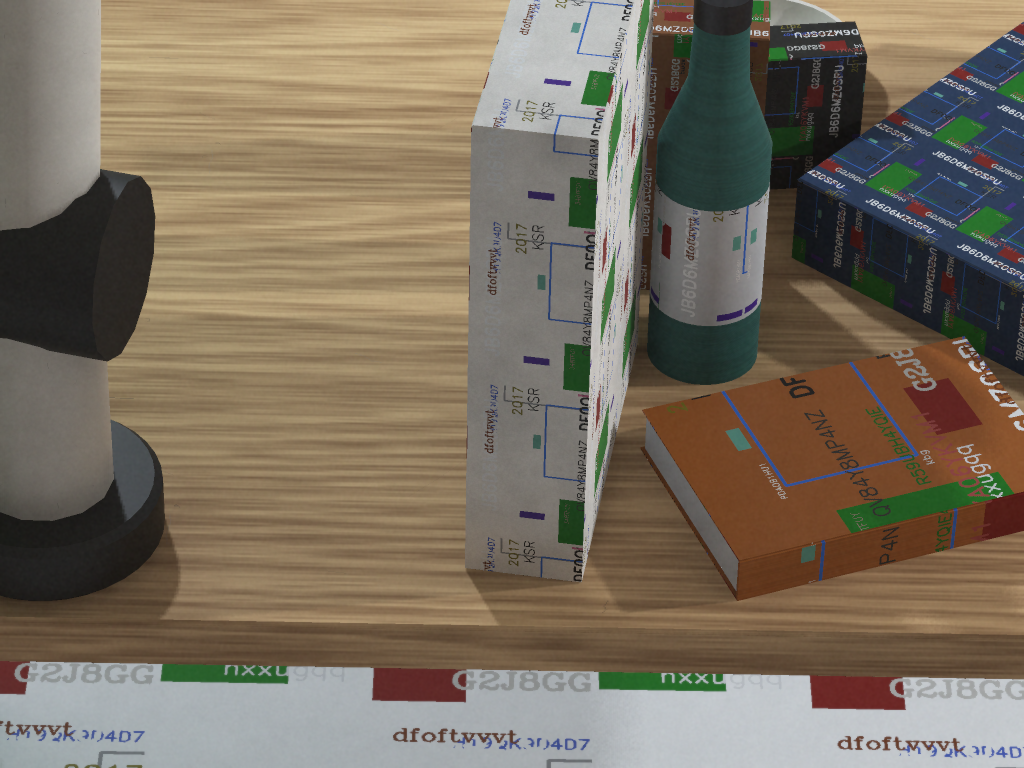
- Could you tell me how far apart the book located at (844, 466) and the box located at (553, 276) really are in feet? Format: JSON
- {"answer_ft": 0.8}
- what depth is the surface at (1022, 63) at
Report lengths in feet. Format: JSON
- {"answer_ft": 7.4}
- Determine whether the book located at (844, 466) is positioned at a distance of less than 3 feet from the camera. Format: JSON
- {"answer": false}
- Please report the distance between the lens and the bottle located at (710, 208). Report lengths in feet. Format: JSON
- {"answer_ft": 6.7}
